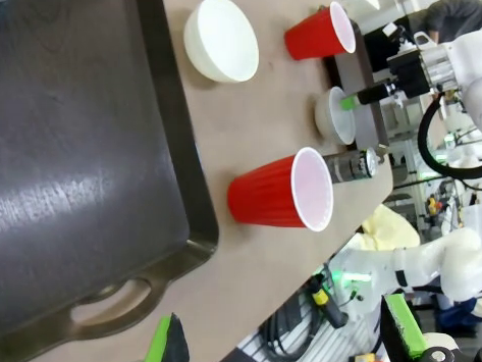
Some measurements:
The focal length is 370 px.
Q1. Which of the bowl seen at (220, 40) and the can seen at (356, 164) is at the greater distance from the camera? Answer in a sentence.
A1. From the camera's viewpoint, the farther of the bowl seen at (220, 40) and the can seen at (356, 164) is the can.

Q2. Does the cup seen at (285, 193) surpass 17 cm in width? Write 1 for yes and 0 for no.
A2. 0

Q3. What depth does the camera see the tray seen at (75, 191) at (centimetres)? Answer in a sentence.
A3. The range from the camera to the tray seen at (75, 191) is 28.5 cm.

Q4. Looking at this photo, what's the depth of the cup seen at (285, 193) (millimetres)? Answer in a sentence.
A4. Relative to the camera, the cup seen at (285, 193) sits at a depth of 392 mm.

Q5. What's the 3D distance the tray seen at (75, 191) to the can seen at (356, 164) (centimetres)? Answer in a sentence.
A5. In the real scene, the tray seen at (75, 191) and the can seen at (356, 164) are separated by 43.1 cm, point to point.

